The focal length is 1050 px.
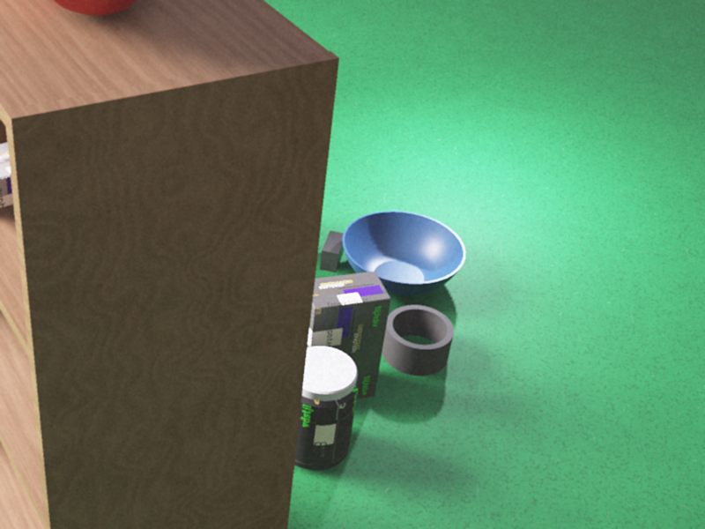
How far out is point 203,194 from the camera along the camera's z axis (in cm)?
64.1

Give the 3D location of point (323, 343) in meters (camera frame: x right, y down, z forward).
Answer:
(-0.035, 0.097, 1.286)

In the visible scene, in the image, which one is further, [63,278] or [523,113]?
[523,113]

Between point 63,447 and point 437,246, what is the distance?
986 millimetres

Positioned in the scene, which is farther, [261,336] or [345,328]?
[345,328]

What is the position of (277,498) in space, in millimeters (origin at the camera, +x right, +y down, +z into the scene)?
(-62, 194, 868)

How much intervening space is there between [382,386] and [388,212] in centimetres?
33.5

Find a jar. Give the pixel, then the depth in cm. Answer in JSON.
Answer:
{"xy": [326, 408], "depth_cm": 119.4}

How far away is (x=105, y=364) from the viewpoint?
67.5 centimetres

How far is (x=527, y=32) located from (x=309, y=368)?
4.690 feet

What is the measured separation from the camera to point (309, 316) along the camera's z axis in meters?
0.762

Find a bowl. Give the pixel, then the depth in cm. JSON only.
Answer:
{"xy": [404, 250], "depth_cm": 163.0}

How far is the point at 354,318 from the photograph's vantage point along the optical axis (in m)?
1.279

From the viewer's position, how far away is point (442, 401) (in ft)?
4.538

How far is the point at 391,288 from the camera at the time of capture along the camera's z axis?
1.500 m

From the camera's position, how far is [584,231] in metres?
1.753

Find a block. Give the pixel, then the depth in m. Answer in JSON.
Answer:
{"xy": [332, 252], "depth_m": 1.564}

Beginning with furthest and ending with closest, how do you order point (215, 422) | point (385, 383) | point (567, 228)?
point (567, 228), point (385, 383), point (215, 422)

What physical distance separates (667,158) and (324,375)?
1.058m

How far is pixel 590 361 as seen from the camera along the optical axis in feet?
4.866
